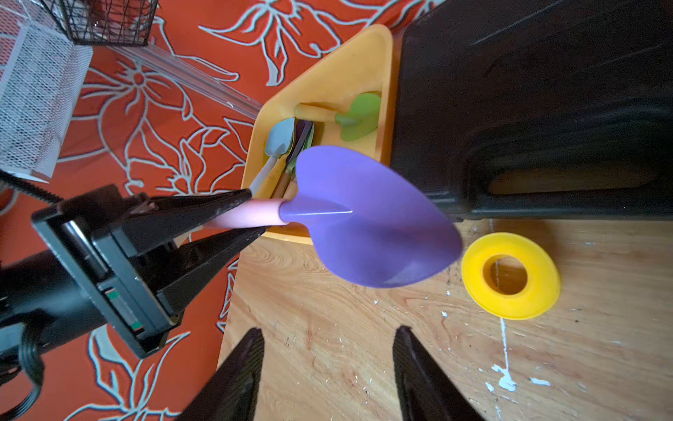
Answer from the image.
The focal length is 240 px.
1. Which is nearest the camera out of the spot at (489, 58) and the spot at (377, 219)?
the spot at (377, 219)
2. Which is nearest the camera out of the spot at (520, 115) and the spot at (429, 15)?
the spot at (520, 115)
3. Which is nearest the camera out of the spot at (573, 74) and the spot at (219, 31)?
the spot at (573, 74)
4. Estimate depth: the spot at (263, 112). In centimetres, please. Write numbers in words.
forty-nine centimetres
